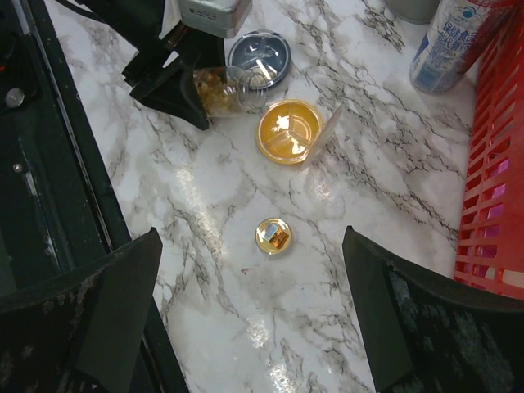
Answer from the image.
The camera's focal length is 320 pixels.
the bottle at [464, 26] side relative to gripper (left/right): Right.
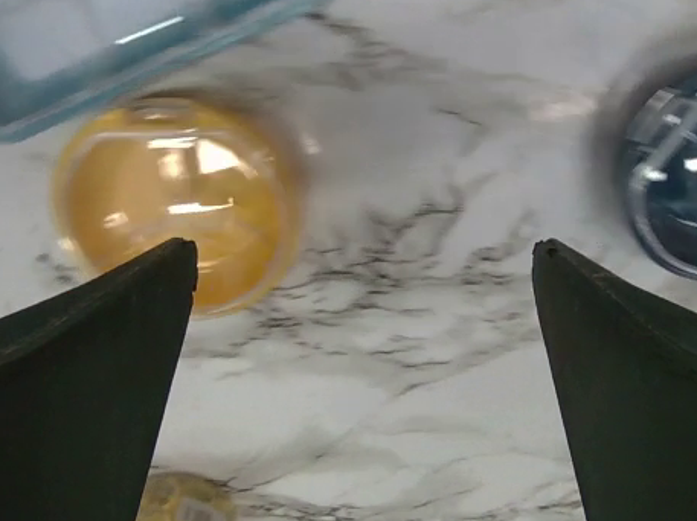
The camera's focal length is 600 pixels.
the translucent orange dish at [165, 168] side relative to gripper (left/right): Left.
